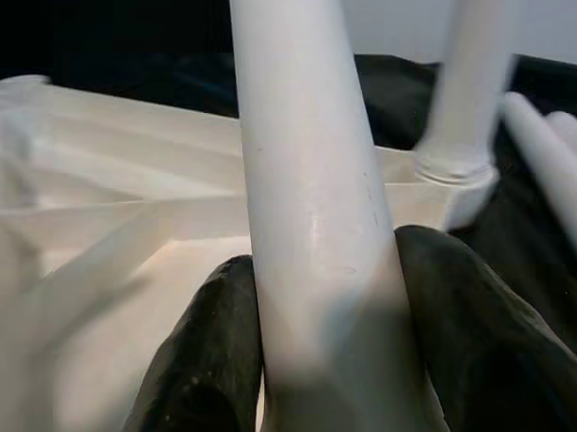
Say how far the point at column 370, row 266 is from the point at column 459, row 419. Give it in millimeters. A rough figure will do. 32 millimetres
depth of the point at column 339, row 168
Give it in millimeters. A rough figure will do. 92 millimetres
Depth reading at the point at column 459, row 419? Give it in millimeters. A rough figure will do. 61 millimetres
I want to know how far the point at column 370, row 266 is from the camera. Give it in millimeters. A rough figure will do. 81 millimetres
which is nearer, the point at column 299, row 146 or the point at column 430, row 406 the point at column 430, row 406
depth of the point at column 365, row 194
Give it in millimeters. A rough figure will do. 91 millimetres
